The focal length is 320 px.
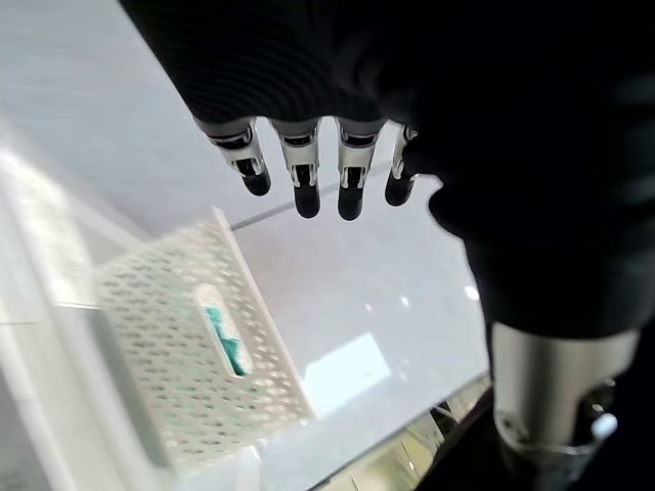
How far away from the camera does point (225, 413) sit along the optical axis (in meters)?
0.312

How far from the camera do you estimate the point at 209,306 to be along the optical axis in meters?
0.320

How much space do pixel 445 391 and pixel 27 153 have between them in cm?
88.8

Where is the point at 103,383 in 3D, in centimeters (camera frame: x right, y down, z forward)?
(-18.3, 9.4, 25.5)

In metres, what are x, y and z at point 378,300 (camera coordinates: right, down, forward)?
(0.110, 0.092, 0.811)

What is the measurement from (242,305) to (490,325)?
0.280 m

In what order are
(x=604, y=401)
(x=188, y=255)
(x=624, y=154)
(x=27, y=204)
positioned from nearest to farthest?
1. (x=624, y=154)
2. (x=604, y=401)
3. (x=27, y=204)
4. (x=188, y=255)

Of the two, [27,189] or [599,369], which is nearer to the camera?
[599,369]

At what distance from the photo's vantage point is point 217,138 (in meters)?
0.125

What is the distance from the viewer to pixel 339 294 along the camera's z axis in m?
0.785

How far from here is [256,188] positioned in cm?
18.3

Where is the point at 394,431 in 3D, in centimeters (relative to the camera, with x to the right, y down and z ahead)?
(14.5, 40.5, 77.9)

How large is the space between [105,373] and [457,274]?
0.816m

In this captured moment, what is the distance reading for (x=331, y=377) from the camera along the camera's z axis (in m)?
0.753

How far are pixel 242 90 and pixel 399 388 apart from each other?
32.15 inches

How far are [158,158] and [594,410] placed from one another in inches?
32.69

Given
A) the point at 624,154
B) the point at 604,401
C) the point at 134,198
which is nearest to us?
the point at 624,154

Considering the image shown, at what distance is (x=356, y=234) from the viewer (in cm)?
81.9

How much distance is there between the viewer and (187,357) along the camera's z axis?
310 mm

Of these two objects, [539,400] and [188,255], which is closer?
[539,400]

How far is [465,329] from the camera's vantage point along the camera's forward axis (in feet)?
2.846

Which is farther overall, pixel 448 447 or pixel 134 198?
pixel 134 198
